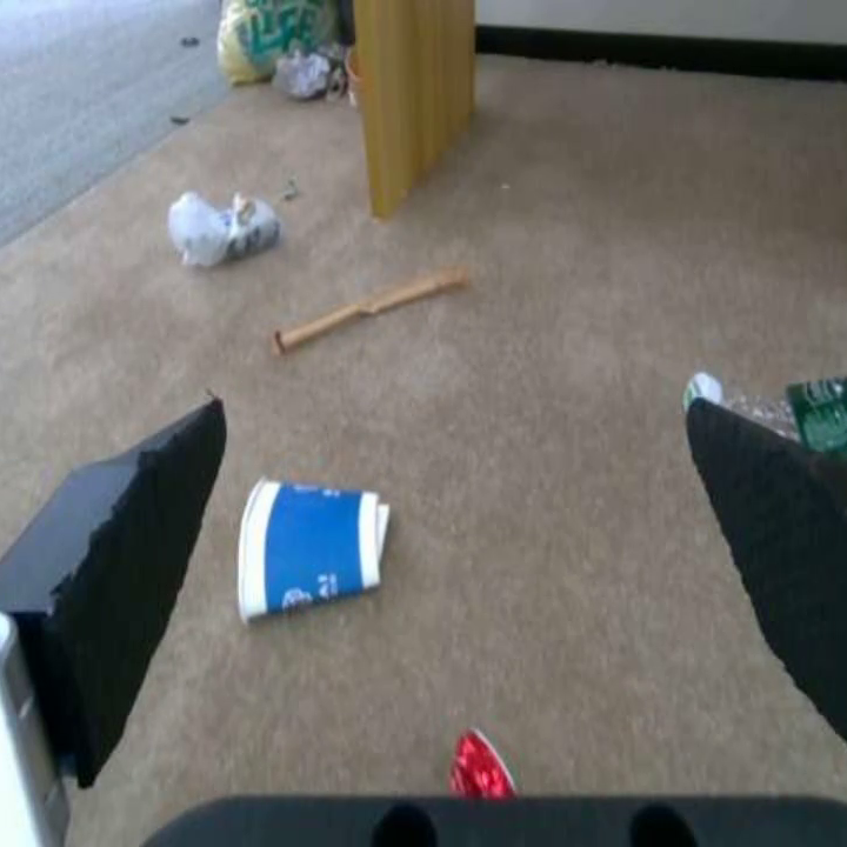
The blue-white paper cup has a width of 4.7in.
From where the picture was taken, the blue-white paper cup is about 18.6in away.
